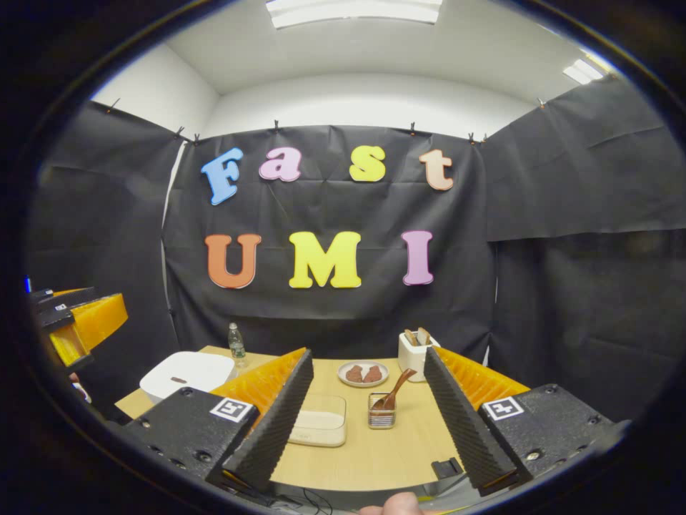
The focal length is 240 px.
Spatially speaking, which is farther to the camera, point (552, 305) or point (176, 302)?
point (176, 302)

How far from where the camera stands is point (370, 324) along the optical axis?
1100 millimetres

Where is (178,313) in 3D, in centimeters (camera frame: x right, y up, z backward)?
(-94.1, -34.6, -101.2)

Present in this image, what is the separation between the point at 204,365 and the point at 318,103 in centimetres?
184.7

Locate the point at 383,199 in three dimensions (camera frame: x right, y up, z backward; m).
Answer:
(0.213, 0.352, -1.194)

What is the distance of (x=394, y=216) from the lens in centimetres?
117.2

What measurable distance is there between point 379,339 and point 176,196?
1.398m

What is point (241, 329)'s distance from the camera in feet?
3.523

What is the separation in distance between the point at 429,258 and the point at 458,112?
149.3 cm

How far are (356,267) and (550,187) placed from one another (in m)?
1.076

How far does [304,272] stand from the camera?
1.136 m

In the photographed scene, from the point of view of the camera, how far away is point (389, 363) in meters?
0.891

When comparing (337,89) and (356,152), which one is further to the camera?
(337,89)

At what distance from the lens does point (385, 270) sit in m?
1.138

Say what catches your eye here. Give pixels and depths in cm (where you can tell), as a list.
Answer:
- chopstick holder (379, 419): 46.4 cm
- wooden table (390, 458)
- toaster (415, 352): 70.9 cm
- bottle (234, 344): 81.0 cm
- plate (365, 373): 80.0 cm

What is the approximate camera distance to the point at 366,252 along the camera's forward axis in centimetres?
115.5

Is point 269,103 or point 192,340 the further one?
point 269,103

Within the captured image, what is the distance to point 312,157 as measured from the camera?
1184 mm
